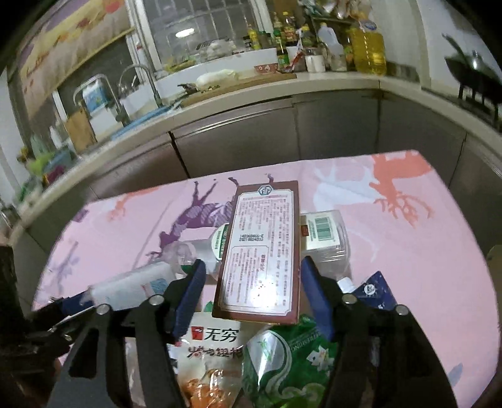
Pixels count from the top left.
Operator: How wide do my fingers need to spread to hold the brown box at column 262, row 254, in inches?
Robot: Probably around 2 in.
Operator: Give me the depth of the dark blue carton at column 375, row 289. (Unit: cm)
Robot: Its depth is about 12 cm.
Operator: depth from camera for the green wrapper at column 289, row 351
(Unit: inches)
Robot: About 4 in.
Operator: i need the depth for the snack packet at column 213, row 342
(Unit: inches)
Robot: It's 6 in away.
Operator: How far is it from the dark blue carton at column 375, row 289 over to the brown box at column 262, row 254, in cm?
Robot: 10 cm
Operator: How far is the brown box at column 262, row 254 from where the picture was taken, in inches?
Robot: 5 in from the camera.
